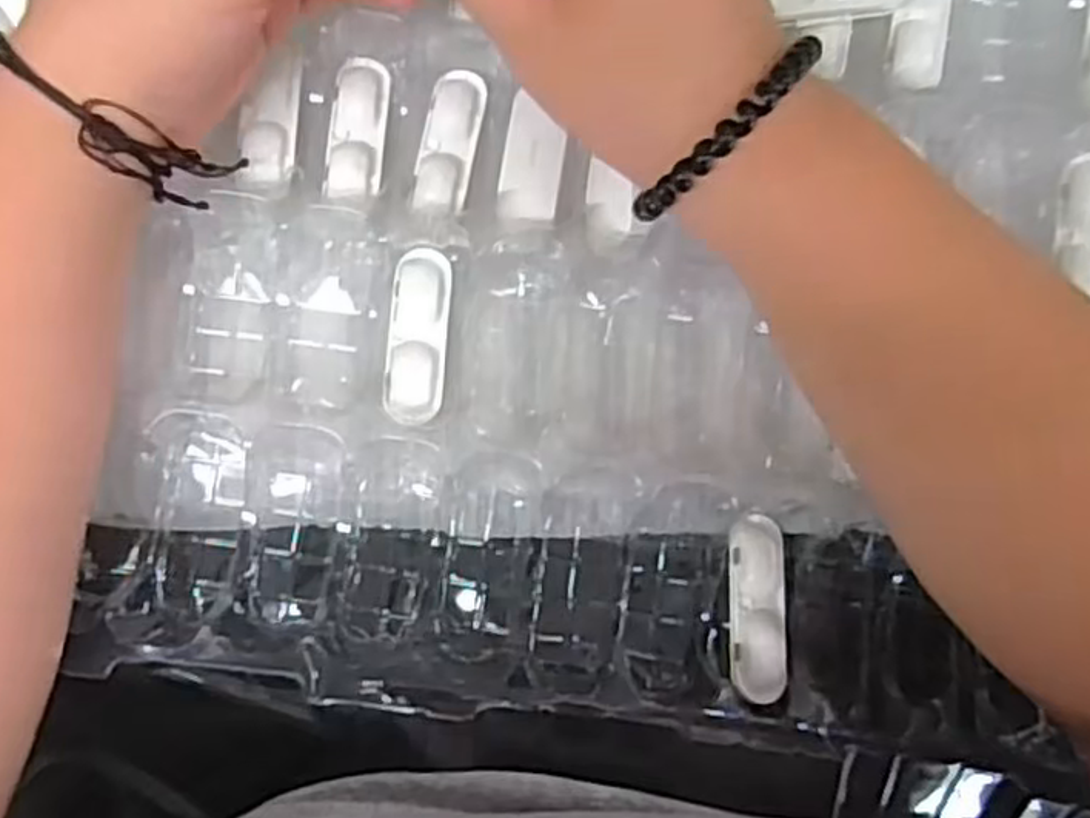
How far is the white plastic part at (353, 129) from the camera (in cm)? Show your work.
Opposite edges: (365, 58), (350, 201)
True size: about 5.3 cm
Apparent size = sqrt((365 - 350)^2 + (201 - 58)^2) = 144 px
Focal length: about 980 px
Depth = focal length * true size / apparent size = 980 * 5.3 / 144 = 36.1 cm
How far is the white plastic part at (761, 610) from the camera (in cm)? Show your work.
Opposite edges: (754, 513), (761, 707)
True size: about 6.7 cm
Apparent size = sqrt((761 - 754)^2 + (707 - 513)^2) = 194 px
Depth = focal length * true size / apparent size = 980 * 6.7 / 194 = 33.8 cm
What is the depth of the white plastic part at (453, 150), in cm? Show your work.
Opposite edges: (465, 69), (433, 213)
True size: about 5.5 cm
Apparent size = sqrt((465 - 433)^2 + (213 - 69)^2) = 148 px
Depth = focal length * true size / apparent size = 980 * 5.5 / 148 = 36.4 cm
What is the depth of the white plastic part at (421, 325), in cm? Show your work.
Opposite edges: (424, 247), (409, 425)
True size: about 6.3 cm
Apparent size = sqrt((424 - 409)^2 + (425 - 247)^2) = 179 px
Depth = focal length * true size / apparent size = 980 * 6.3 / 179 = 34.5 cm
